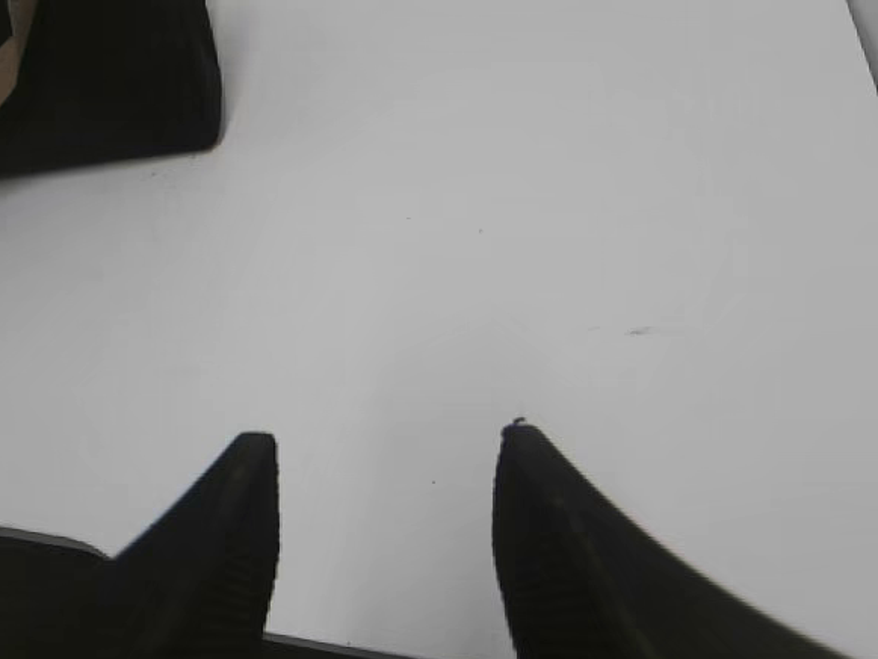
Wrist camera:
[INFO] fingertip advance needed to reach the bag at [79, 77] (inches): 11.6
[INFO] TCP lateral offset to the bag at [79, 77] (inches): left by 5.9
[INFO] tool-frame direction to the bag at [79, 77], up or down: up
